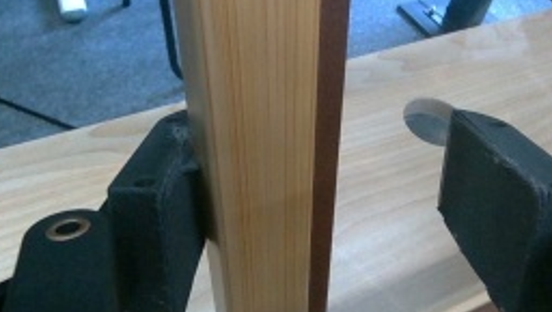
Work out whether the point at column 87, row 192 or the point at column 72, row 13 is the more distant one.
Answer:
point at column 72, row 13
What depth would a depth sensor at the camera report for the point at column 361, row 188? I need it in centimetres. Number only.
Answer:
30.4
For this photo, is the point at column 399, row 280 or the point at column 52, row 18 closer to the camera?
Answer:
point at column 399, row 280
